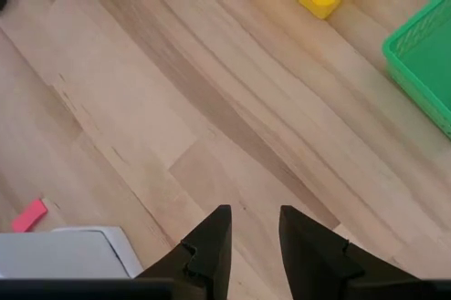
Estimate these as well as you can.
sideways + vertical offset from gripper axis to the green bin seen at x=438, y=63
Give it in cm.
right by 16.4, up by 4.9

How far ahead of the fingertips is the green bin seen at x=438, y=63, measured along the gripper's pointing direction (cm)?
16.5

